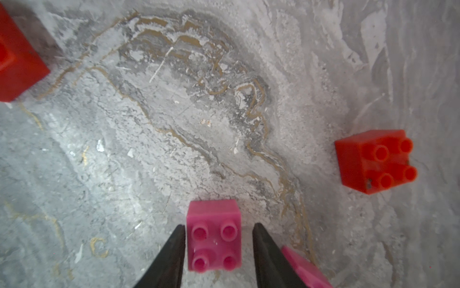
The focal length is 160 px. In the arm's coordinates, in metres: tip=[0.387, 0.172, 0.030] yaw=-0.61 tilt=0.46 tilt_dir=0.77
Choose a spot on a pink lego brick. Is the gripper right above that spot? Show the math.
Pink lego brick: at (213, 217)
Where the gripper would land: (222, 233)
Gap right in the image ≈ -0.006 m
Gap up in the image ≈ 0.010 m
Image right, in the arm's axes = (cos(yaw), sin(yaw)) = (cos(-0.61), sin(-0.61)) = (0.820, -0.573)
Image up, in the arm's axes = (-sin(yaw), cos(yaw)) = (0.573, 0.820)
Move = gap right × image right + gap up × image up = -0.006 × (0.820, -0.573) + 0.010 × (0.573, 0.820) = (0.001, 0.012) m
Target = tip + move = (0.387, 0.172) + (0.001, 0.012) = (0.388, 0.184) m
Distance to move = √(0.001² + 0.012²) = 0.012 m
Lined up (within 0.02 m)? 0.012 < 0.02, so yes
